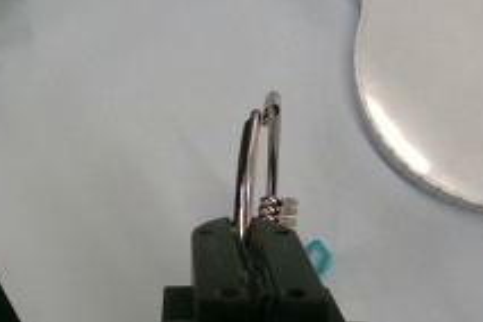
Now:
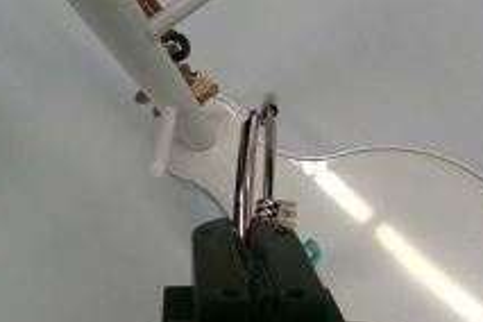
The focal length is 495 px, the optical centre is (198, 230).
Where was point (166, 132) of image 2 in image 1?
out of view
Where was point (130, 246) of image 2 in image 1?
[237, 16]
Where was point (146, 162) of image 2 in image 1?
out of view
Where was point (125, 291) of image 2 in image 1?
[228, 63]
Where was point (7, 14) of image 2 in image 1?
out of view
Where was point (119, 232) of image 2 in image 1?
[225, 2]
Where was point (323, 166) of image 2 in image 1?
out of view
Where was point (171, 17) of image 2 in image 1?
out of view
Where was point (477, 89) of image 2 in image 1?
out of view
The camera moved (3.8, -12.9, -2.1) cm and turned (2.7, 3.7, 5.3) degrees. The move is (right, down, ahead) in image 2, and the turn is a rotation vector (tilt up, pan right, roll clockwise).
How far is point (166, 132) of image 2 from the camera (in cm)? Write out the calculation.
Same point in image 1: out of view, so can't triangulate
Depth by eye ≈ 23.7 cm
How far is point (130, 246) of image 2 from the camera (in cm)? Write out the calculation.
Same point in image 1: (237, 16)
Lens distortion: small
With the camera's turn undone = (237, 16) rotated by (-2.7, -3.7, -5.3) degrees = (186, 42)
Parallax in y = 42 − 246 = -204 px
Pixels from centre = 42 − 230 = -188 px
Depth = (focal length × move down − pixels from centre × move ahead) / parallax = (495 × (-12.9) − (-188) × (-2.1)) / (-204) = (-6385.5 − 394.8) / (-204) = -6780.3 / (-204) = 33.2 cm
